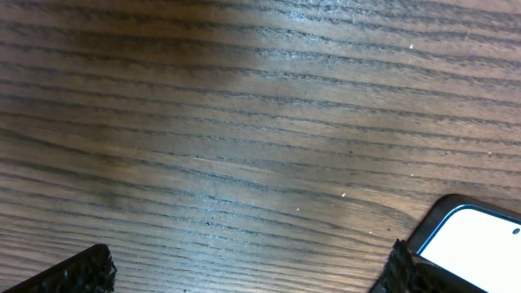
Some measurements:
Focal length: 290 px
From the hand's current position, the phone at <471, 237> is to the right.
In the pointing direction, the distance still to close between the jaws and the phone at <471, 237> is 2.7 centimeters.
